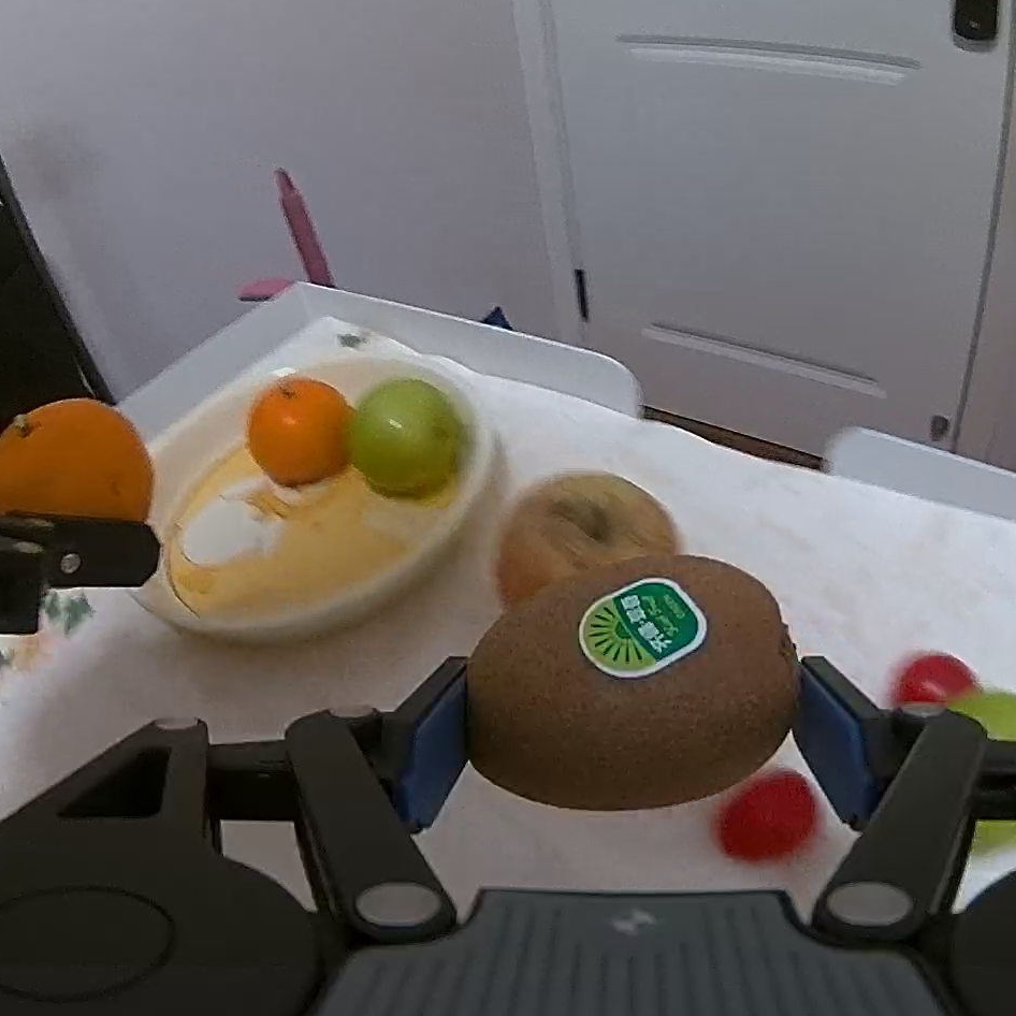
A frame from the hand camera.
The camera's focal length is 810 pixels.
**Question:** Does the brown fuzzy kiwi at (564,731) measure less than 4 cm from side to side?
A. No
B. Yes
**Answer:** A.

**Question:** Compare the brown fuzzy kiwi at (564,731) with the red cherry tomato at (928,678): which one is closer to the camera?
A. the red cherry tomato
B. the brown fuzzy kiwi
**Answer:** B.

